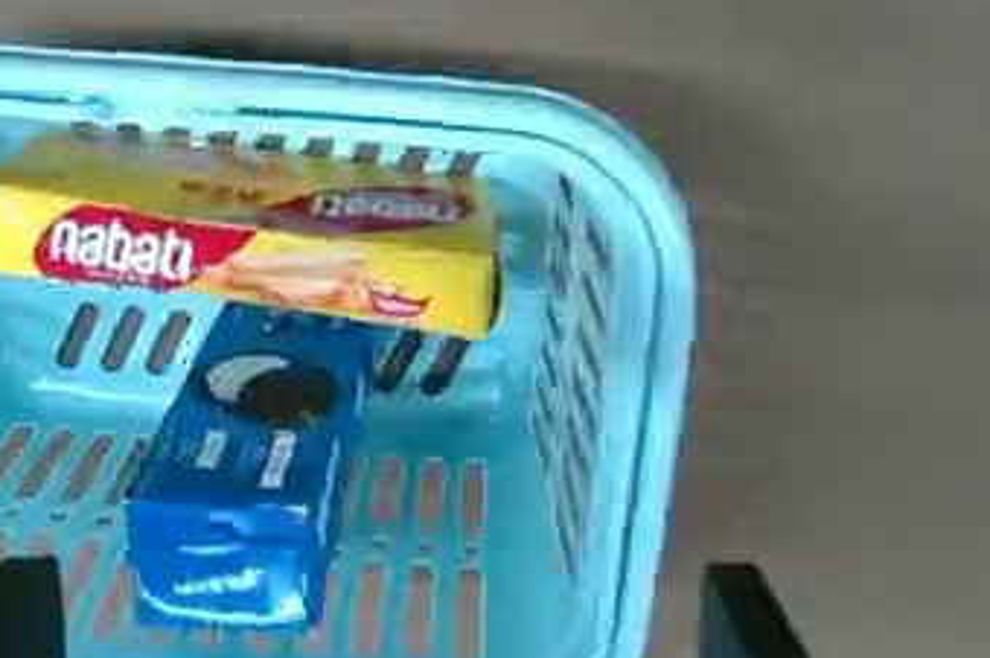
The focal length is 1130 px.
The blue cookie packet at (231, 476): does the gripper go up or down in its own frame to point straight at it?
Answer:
Down
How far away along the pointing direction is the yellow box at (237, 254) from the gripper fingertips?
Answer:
Roughly 26.4 cm
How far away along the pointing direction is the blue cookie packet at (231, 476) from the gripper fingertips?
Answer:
Roughly 21.0 cm
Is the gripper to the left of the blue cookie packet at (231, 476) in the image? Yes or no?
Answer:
No
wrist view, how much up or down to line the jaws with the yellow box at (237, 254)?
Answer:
Up: 0.3 cm
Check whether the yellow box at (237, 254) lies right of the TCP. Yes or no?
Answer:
No
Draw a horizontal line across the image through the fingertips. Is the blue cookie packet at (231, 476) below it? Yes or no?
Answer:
No
